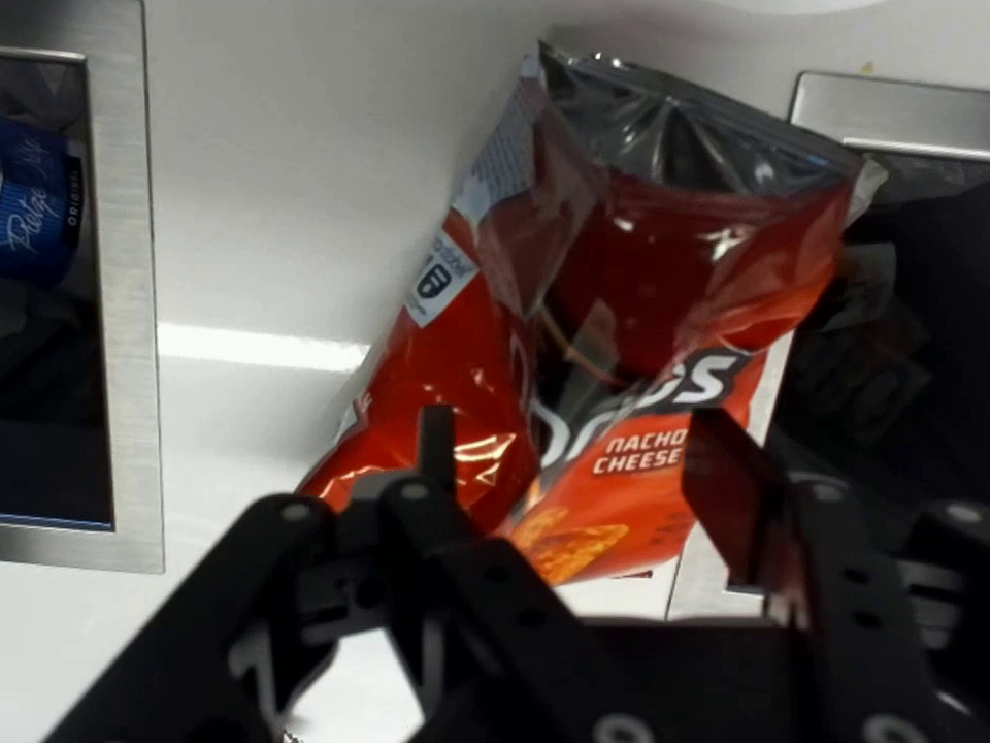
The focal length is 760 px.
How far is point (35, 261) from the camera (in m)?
0.46
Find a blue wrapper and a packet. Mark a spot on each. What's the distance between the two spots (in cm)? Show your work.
Blue wrapper: pixel (5, 187), depth ≈ 44.1 cm
Packet: pixel (633, 256), depth ≈ 14.1 cm
Difference across the image ≈ 29.9 cm
Depth difference = 44.1 − 14.1 = 30.0 cm
Total distance = √(difference across the image² + depth difference²) = √(29.9² + 30.0²) = 42.4 cm
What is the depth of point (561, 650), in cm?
8.1
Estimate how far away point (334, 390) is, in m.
0.25
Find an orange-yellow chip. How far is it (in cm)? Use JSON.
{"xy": [564, 553], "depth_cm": 21.0}
